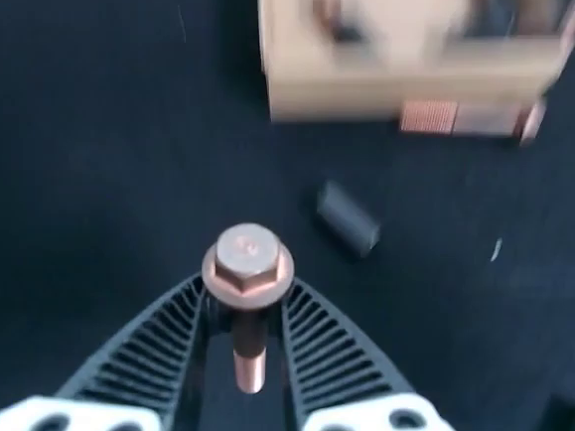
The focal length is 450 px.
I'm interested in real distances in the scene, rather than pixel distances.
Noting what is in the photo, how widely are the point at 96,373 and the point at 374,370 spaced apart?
5.3 centimetres

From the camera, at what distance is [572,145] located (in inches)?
10.34

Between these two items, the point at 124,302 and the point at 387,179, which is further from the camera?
the point at 387,179

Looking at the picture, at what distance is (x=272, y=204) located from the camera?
0.807 ft

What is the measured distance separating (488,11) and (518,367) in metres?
0.214

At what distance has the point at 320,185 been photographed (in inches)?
9.87

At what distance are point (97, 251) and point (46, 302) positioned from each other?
34 millimetres

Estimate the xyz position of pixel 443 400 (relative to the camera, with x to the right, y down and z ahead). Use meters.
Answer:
(0.072, 0.086, 0.209)

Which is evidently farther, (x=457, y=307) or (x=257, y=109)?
(x=257, y=109)

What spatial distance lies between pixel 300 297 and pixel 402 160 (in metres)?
0.168

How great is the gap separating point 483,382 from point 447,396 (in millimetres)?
19

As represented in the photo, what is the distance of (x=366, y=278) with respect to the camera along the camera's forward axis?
0.230 metres

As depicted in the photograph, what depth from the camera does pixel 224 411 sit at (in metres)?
0.206

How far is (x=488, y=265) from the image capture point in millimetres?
234

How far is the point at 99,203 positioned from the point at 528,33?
0.905ft

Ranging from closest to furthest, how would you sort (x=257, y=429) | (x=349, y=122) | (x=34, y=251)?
(x=257, y=429), (x=34, y=251), (x=349, y=122)

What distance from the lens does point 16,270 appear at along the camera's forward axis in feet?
0.755

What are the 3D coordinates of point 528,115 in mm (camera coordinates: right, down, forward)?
(134, -55, 252)

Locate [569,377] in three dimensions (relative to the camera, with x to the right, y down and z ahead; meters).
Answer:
(0.133, 0.077, 0.214)

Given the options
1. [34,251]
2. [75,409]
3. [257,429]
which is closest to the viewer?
[75,409]

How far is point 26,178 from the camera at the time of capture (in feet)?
0.823

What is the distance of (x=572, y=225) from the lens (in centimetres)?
24.3

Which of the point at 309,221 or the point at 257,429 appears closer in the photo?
the point at 257,429
